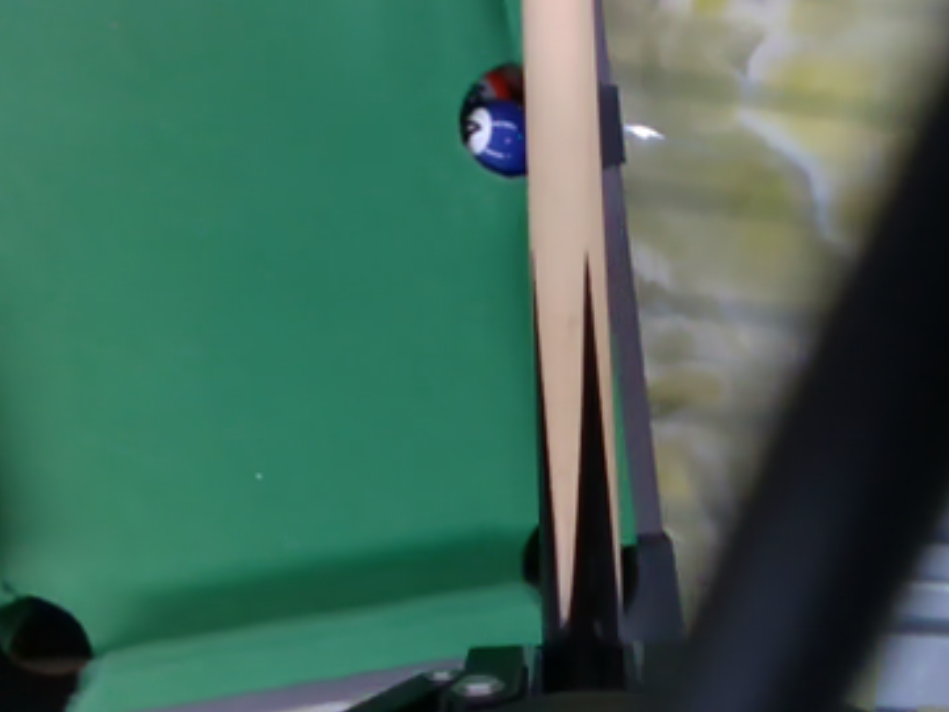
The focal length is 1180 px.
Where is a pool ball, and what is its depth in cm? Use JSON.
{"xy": [495, 145], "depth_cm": 37.3}
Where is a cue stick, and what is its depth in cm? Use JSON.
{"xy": [555, 214], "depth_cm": 16.6}
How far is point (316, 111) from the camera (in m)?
0.36
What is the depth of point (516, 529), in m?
0.40
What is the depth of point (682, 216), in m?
0.44
